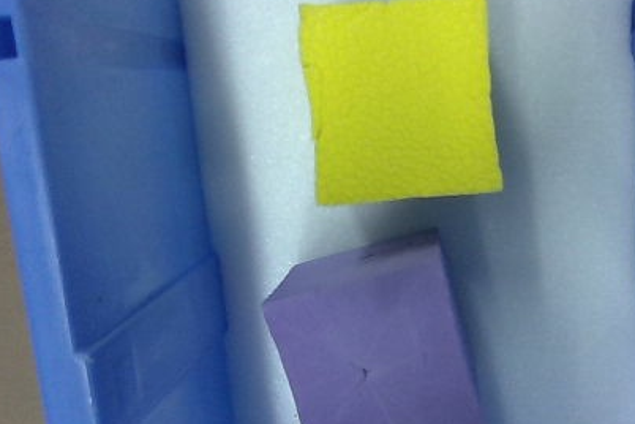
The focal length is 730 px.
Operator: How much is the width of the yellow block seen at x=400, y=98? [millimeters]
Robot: 54 millimeters
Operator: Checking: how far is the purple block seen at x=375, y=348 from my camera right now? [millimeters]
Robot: 235 millimeters
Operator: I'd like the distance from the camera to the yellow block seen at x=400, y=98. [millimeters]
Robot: 219 millimeters
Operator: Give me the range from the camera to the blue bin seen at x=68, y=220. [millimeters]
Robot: 195 millimeters
